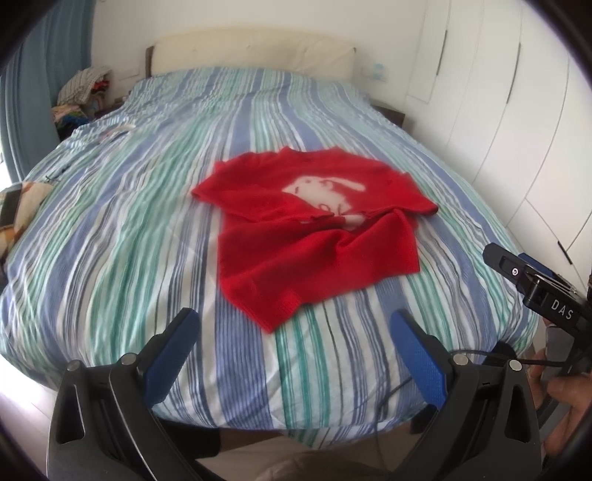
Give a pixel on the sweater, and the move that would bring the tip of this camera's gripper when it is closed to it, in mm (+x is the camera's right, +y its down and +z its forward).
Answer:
(315,237), offset (30, -43, 178)

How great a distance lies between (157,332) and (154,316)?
0.021 m

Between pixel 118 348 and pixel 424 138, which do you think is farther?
pixel 424 138

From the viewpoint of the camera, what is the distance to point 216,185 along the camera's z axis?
1.227 feet

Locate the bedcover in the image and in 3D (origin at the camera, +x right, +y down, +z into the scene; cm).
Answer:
(148, 241), at (-21.4, -0.4, 28.9)

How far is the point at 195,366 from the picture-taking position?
0.192 m

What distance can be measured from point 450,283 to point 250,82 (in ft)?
4.956

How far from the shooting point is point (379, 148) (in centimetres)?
64.2

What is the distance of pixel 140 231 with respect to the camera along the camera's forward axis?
0.299 meters

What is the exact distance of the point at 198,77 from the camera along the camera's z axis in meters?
1.141

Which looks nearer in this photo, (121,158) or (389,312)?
(389,312)

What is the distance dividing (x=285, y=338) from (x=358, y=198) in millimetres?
301

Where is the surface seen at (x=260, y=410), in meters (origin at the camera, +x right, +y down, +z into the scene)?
(-0.033, 0.170, 0.185)

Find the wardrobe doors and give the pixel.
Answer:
[500,93]

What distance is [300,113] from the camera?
0.895m

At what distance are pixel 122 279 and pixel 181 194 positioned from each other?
19.4cm

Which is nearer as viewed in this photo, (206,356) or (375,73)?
(206,356)

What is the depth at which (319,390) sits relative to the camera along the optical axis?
0.197m

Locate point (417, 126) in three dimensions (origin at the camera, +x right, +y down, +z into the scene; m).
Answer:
(1.090, -1.029, 1.593)

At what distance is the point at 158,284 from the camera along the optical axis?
0.245 meters

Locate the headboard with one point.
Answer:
(255, 52)
